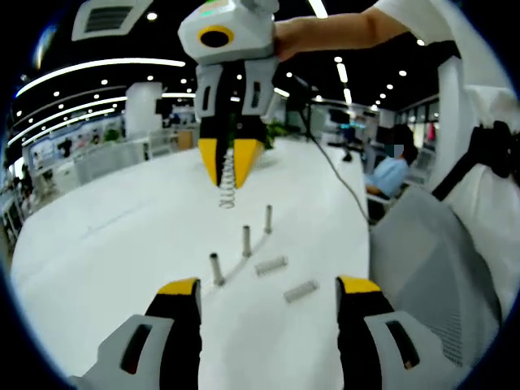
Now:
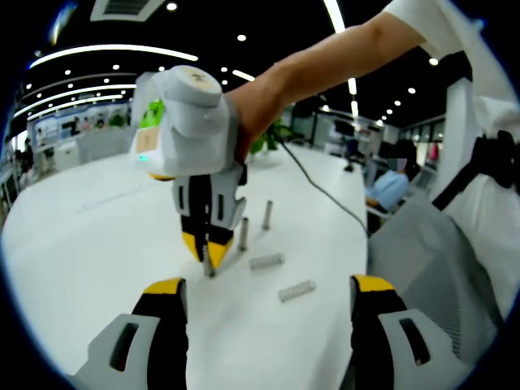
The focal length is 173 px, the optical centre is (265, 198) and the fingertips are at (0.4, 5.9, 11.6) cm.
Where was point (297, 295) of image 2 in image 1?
[302, 295]
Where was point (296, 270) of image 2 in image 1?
[300, 270]
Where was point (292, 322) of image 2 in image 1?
[298, 321]
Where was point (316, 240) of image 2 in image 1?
[318, 237]
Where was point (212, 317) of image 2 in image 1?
[224, 322]
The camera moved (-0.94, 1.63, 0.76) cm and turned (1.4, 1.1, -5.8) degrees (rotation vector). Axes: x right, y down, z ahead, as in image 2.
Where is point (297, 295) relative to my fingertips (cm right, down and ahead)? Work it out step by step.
In image 1: (302, 295)
Lens distortion: too large to triangulate
Depth by eye: about 20.0 cm
Right of the camera: about 4.2 cm
Down from the camera: about 12.8 cm
From the fingertips = (right, down, depth) - fingertips = (4.2, 12.8, 20.0) - (0.4, 5.9, 11.6) = (3.8, 6.9, 8.4) cm
Is that point where the fingertips would close? no
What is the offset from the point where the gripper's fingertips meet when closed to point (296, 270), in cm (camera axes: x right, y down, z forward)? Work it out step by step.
In image 1: (300, 270)
Lens distortion: small
Corrected for the turn = (300, 270) rotated by (-1.4, -1.1, 5.8) degrees = (289, 278)
Parallax in y = 278 - 270 = 8 px, too small to triangulate
Depth by eye: about 24.6 cm
Right of the camera: about 4.8 cm
Down from the camera: about 10.9 cm
From the fingertips = (right, down, depth) - fingertips = (4.8, 10.9, 24.6) - (0.4, 5.9, 11.6) = (4.4, 5.0, 13.0) cm
Is that point where the fingertips would close? no
